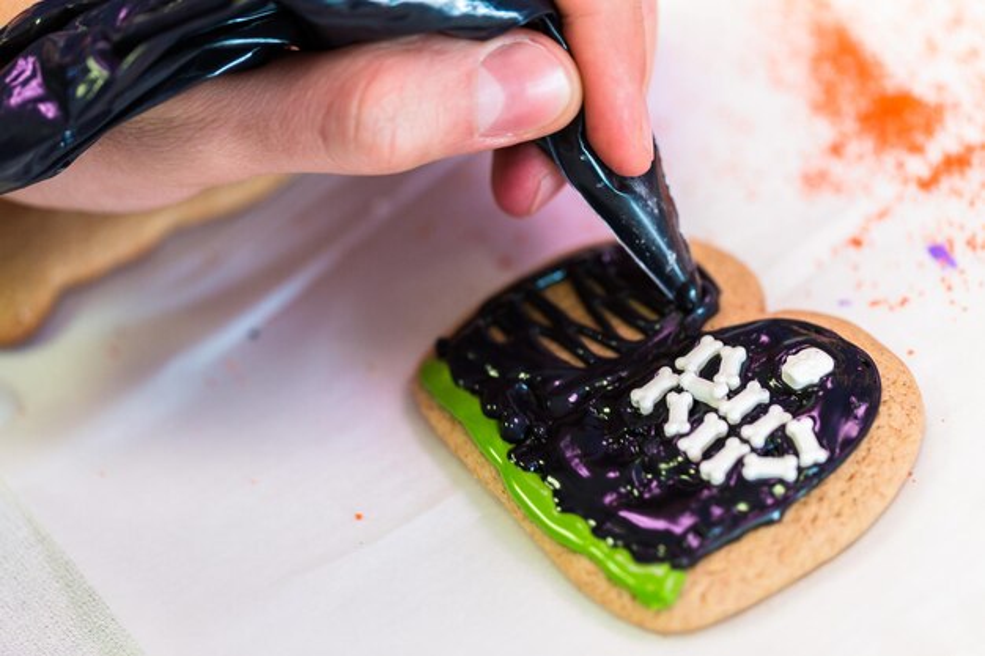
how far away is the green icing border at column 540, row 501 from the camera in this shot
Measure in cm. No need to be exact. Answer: Somewhere near 30 centimeters.
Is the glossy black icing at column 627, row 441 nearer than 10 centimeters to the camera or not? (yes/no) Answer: No
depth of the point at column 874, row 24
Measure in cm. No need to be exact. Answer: It's 37 centimeters away.
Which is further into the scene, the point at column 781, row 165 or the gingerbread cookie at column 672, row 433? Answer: My answer is the point at column 781, row 165.
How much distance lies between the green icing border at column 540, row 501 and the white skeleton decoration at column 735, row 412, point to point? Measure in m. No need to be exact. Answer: That's roughly 0.04 meters.
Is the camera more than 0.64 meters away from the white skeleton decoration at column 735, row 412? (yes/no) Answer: No
